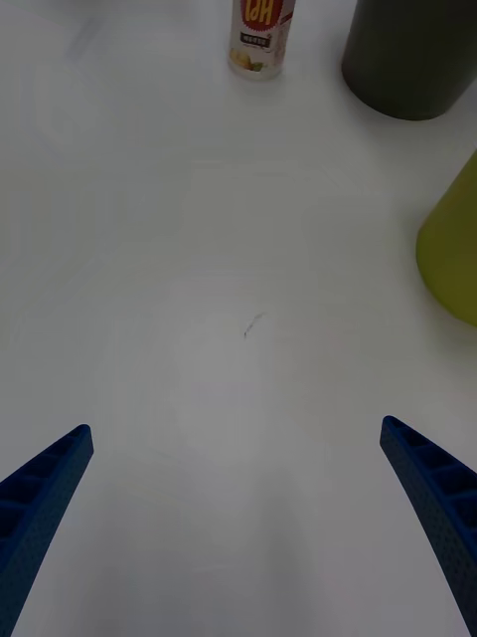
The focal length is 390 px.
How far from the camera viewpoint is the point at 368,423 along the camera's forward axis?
0.329m

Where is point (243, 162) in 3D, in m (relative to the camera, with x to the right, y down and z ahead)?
(0.010, -0.170, 0.418)

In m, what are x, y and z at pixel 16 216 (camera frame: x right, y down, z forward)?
(-0.204, -0.098, 0.362)

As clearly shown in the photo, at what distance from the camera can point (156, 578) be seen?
0.881 feet

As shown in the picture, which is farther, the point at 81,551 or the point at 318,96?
the point at 318,96

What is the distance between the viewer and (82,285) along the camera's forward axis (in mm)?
344

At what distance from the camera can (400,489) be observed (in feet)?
1.025

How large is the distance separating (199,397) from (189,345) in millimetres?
45

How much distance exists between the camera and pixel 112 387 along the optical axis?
1.031 ft

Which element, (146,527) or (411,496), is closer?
(411,496)

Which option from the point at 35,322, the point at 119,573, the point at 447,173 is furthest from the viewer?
the point at 447,173

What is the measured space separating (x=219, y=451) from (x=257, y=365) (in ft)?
0.254

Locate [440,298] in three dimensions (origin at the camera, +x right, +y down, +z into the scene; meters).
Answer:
(0.201, -0.023, 0.378)

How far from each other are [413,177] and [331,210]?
11.8 cm

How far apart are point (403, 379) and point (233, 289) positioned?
17.4 cm

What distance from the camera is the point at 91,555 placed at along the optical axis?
10.54 inches

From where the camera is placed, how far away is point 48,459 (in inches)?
5.21

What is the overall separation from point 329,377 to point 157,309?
0.530 feet

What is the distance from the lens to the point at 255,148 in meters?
0.428

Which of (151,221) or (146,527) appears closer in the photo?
(146,527)

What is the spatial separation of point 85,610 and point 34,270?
26.5 cm

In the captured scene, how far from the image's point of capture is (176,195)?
1.281ft

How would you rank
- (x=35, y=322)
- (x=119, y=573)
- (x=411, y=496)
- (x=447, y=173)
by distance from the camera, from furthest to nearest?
(x=447, y=173)
(x=35, y=322)
(x=119, y=573)
(x=411, y=496)
